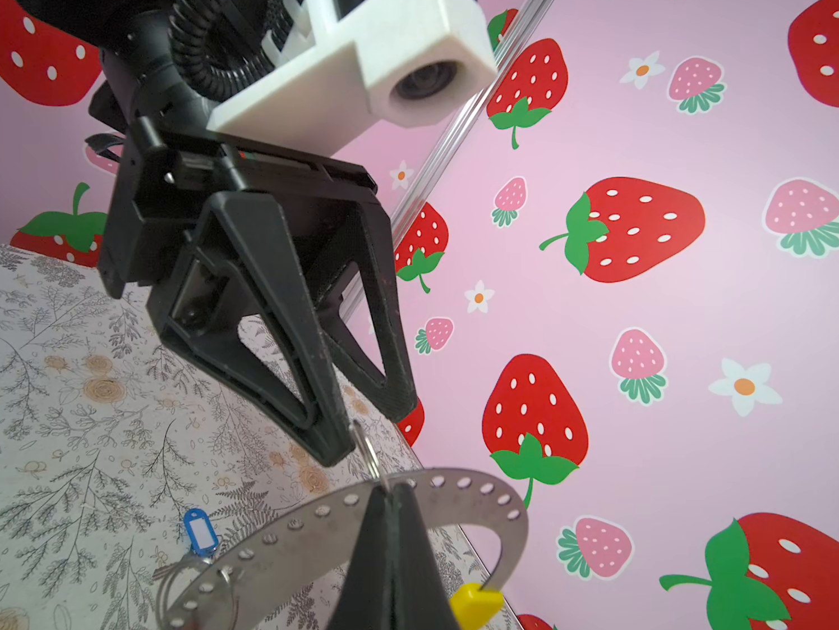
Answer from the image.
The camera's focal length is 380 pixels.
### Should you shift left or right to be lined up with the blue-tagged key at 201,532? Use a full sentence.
To line up with the blue-tagged key at 201,532, the gripper must shift left.

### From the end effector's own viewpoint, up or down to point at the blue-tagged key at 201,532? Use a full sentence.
To be aimed dead at the blue-tagged key at 201,532, I should move in my camera view down.

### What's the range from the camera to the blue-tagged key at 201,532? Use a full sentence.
The camera depth at the blue-tagged key at 201,532 is 35.6 cm.

